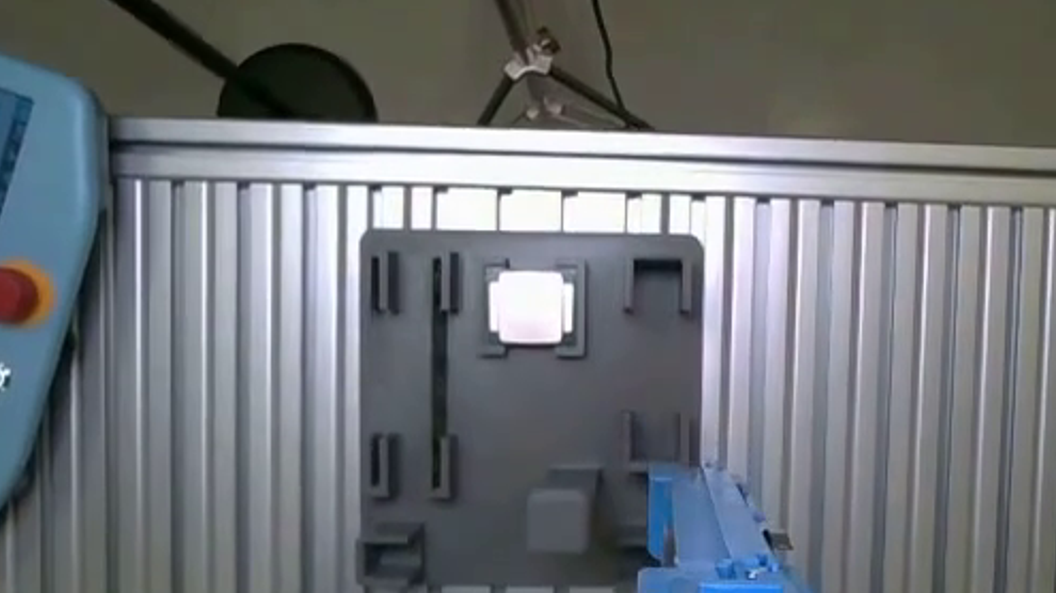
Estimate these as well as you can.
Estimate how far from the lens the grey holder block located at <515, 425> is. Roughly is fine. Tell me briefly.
The grey holder block located at <515, 425> appears at a camera distance of 51 centimeters.
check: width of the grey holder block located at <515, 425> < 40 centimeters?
yes
